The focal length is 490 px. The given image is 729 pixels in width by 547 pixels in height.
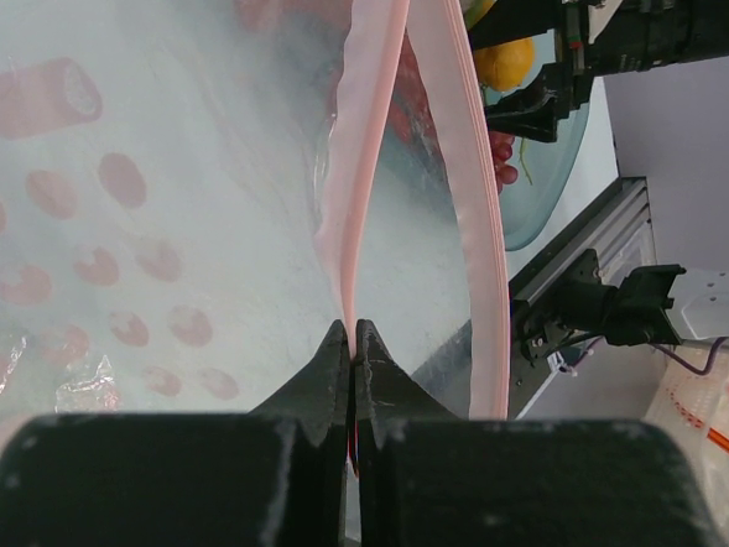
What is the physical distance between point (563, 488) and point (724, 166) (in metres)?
0.87

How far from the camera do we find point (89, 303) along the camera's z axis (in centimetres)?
28.9

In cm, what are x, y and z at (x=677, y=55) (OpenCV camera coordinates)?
(20.8, -14.5, 32.1)

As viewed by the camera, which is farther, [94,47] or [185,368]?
[185,368]

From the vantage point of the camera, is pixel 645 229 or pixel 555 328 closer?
pixel 555 328

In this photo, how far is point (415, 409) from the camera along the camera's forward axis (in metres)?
0.08

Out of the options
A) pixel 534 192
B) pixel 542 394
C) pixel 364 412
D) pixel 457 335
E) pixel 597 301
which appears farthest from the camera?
pixel 542 394

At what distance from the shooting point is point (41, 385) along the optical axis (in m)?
0.28

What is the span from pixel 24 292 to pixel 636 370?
2.933ft

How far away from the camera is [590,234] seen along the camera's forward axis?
69.8 centimetres

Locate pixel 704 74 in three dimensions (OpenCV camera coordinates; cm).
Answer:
(47.1, -27.5, 66.9)

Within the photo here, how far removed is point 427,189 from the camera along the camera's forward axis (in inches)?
18.55

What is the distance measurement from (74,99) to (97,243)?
0.269 feet

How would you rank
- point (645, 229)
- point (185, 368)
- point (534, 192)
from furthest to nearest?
1. point (645, 229)
2. point (534, 192)
3. point (185, 368)

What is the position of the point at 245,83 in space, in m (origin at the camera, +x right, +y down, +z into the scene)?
(-0.079, -0.126, 0.319)

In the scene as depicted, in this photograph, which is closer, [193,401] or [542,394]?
[193,401]

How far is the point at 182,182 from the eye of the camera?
306 mm

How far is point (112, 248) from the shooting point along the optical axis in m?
0.29

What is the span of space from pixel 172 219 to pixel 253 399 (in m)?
0.14

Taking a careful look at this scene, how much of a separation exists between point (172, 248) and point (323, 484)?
0.948 feet

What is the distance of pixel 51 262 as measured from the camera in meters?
0.28

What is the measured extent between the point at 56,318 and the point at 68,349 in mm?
20

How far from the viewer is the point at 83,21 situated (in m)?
0.27
